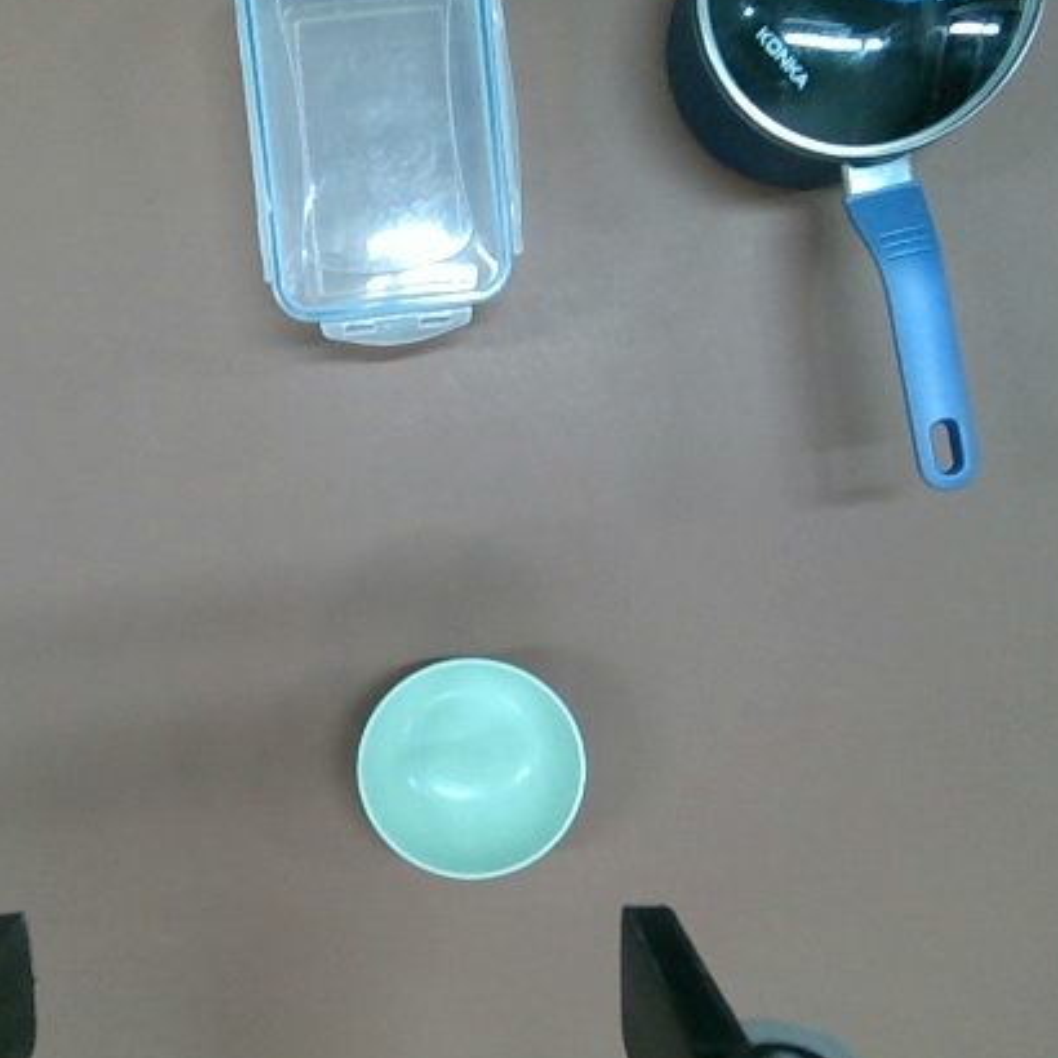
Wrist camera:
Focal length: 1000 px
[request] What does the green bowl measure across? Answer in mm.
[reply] 136
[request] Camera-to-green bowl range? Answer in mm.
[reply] 632
